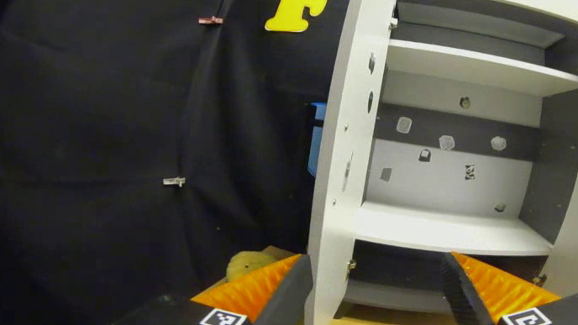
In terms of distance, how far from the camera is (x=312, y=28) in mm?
770

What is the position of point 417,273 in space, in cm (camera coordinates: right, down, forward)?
(32.1, 36.1, 62.5)

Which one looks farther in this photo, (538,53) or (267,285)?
(538,53)

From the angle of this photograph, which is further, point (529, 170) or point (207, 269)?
point (207, 269)

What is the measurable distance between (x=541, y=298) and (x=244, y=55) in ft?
3.22

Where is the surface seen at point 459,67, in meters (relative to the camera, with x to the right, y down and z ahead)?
(0.357, -0.232, 0.455)

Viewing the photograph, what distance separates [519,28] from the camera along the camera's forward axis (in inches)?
15.44

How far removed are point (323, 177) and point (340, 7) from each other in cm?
72.7

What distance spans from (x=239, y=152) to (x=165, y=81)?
451mm

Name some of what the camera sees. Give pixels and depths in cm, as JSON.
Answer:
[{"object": "yellow plush toy", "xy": [248, 263], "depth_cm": 74.4}]

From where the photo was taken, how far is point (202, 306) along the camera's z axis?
0.293 feet

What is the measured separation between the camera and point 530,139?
519mm

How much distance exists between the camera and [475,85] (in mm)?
556

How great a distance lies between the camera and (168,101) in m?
0.96

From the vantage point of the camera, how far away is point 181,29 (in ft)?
3.00

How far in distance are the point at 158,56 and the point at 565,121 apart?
1.37 metres

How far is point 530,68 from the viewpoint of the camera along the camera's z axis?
0.32m
